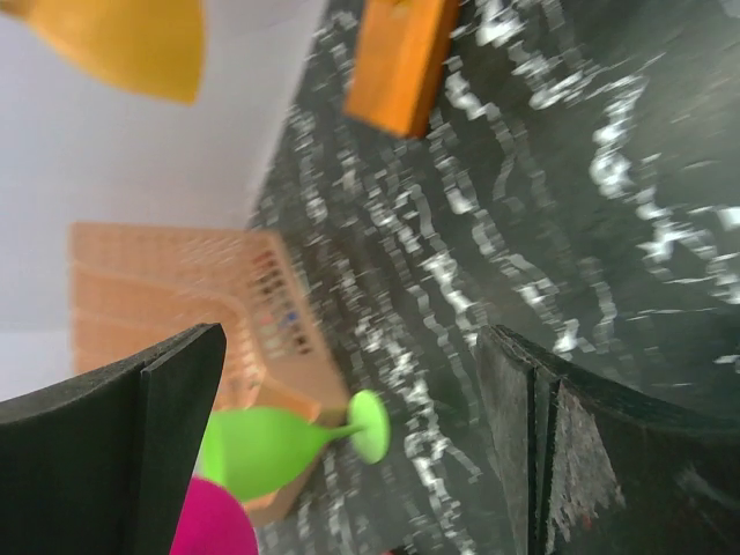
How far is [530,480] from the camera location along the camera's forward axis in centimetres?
10.2

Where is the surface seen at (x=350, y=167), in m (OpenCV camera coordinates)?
(-0.023, -0.129, 0.513)

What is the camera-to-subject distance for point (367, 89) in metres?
0.44

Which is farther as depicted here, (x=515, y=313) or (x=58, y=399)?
(x=515, y=313)

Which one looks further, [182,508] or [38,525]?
[182,508]

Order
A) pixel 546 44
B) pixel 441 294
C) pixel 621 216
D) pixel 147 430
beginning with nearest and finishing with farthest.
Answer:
pixel 147 430
pixel 621 216
pixel 546 44
pixel 441 294

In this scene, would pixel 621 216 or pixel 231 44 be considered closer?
pixel 621 216

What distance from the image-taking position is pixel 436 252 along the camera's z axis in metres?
0.39

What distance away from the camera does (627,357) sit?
25.5 cm

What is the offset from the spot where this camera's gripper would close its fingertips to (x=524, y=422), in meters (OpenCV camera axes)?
(0.043, 0.016, -0.045)

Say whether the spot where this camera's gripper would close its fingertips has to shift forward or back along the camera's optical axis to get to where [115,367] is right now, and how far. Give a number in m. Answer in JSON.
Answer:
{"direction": "back", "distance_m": 0.044}

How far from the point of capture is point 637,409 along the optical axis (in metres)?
0.07

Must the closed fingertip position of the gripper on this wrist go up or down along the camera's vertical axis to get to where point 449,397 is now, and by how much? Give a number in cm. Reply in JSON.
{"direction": "down", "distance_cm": 8.0}

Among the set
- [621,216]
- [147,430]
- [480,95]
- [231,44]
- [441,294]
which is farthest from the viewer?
[231,44]

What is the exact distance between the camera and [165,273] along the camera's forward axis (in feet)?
1.85

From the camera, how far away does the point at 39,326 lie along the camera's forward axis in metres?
0.92

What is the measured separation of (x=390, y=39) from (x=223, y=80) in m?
0.32

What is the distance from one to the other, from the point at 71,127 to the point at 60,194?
0.13m

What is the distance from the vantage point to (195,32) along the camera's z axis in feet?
1.08

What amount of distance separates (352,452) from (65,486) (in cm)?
48.3

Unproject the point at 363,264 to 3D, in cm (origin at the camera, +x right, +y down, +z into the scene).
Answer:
(-0.8, -1.9, 49.4)

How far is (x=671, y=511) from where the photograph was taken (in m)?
0.06

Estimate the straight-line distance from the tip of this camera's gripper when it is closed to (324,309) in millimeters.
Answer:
429

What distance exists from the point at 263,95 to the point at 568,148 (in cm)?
51.2

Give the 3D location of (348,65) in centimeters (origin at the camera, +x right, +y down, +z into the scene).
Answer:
(-2.5, -24.6, 51.4)

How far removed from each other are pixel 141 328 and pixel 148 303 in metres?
0.04

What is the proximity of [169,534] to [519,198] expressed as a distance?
0.28 metres
